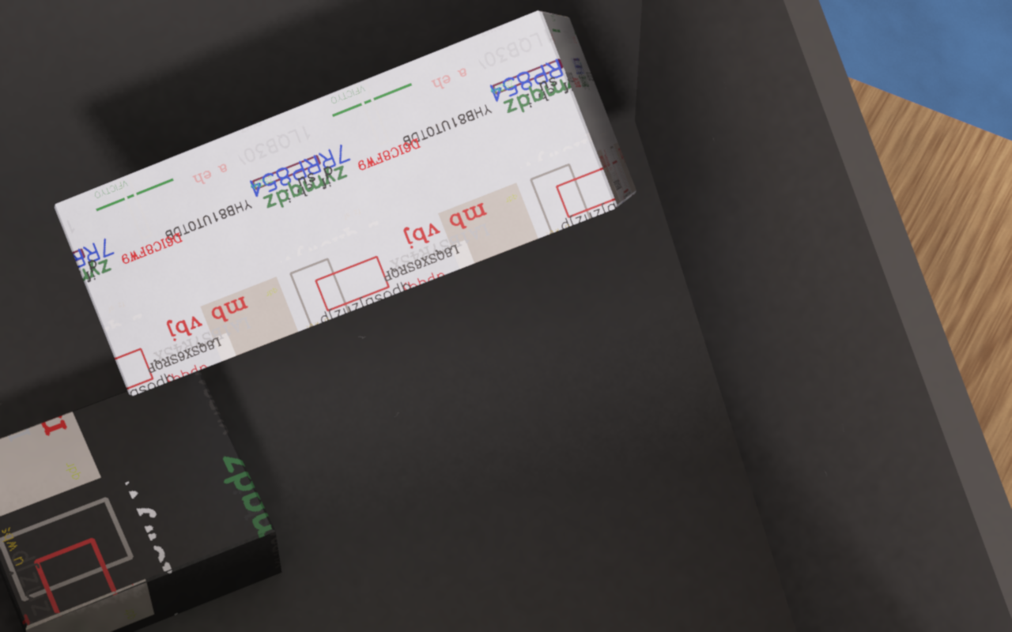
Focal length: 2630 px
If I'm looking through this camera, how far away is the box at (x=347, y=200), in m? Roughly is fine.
In this image, the depth of the box at (x=347, y=200) is roughly 0.79 m.

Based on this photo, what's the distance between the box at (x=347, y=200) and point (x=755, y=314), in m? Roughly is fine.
The segment joining the box at (x=347, y=200) and point (x=755, y=314) has a length of 0.14 m.

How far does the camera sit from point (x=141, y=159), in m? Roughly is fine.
From where the picture was taken, point (x=141, y=159) is about 0.93 m away.

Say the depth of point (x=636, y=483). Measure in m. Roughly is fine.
Measured from the camera, point (x=636, y=483) is 0.88 m away.

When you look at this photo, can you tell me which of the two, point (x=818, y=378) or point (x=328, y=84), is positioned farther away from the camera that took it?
Of point (x=818, y=378) and point (x=328, y=84), the one farther from the camera is point (x=328, y=84).

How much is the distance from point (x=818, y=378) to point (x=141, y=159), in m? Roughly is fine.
The distance of point (x=818, y=378) from point (x=141, y=159) is about 0.29 m.

